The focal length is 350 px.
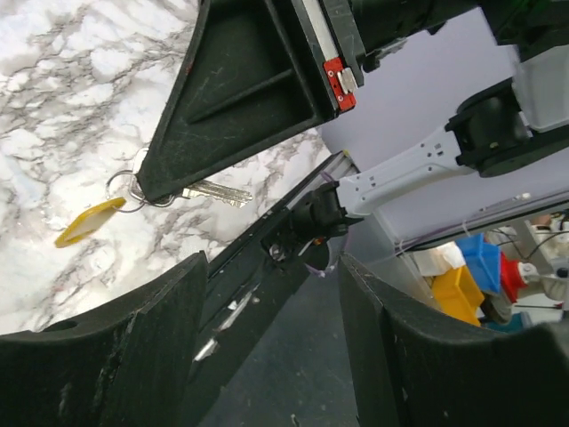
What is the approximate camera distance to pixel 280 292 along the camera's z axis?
608 millimetres

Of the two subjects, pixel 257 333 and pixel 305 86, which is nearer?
pixel 305 86

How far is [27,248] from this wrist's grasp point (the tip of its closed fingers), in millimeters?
367

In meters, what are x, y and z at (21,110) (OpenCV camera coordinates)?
(-0.325, -0.131, 0.422)

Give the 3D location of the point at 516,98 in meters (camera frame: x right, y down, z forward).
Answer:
(0.260, -0.135, 0.389)

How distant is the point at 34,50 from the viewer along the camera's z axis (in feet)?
1.496

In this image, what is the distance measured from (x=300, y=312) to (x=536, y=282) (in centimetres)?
116.3

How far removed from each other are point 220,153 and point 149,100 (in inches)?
18.64

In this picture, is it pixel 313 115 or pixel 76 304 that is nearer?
pixel 313 115

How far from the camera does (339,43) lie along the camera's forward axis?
13.4cm

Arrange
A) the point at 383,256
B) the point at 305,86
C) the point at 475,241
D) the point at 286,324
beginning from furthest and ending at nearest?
the point at 475,241, the point at 383,256, the point at 286,324, the point at 305,86

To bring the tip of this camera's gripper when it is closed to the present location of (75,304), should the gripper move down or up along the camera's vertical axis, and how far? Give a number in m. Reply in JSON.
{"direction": "down", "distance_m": 0.081}

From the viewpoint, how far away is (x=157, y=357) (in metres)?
0.090

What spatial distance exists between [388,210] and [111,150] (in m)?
0.670

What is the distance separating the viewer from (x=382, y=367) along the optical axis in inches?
3.03

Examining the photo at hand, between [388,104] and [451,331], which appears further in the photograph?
[388,104]

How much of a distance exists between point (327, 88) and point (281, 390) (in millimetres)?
523

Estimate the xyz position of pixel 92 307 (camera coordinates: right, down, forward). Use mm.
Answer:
(-230, 106, 407)

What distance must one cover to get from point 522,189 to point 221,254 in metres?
0.636

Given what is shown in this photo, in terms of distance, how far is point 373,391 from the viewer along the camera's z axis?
0.086 meters

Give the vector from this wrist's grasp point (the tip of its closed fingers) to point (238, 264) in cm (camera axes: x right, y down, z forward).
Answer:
(-7.2, 5.8, 42.0)

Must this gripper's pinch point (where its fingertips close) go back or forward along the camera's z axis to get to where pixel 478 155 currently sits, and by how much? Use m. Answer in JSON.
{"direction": "forward", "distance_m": 0.267}

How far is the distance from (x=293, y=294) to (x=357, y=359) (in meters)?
0.532

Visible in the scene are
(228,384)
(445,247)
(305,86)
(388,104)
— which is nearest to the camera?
(305,86)

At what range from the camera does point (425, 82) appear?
71.8 cm

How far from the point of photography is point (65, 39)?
490 mm

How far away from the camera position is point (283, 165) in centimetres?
72.6
